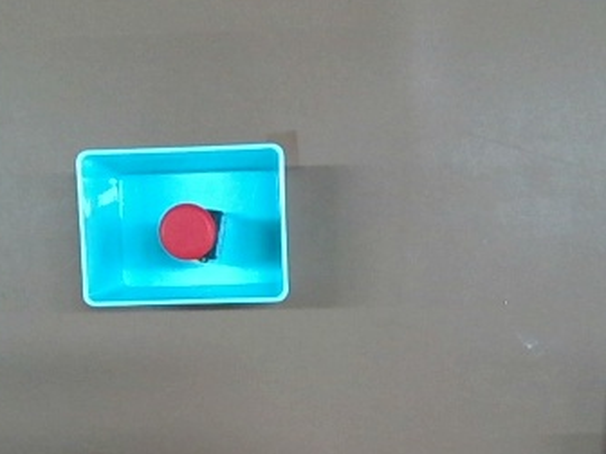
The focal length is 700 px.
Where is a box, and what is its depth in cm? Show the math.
Position in the image: (184, 289)
Edges: (79, 229), (285, 222)
Size in the image = sqrt((285 - 79)**2 + (229 - 222)**2) = 206 px
Physical size ~ 15.5 cm
Distance = focal length * physical size / size in the image = 700 * 15.5 / 206 = 52.7 cm
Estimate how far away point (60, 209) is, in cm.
55.7
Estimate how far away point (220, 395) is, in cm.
56.5
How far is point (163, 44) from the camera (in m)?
0.543
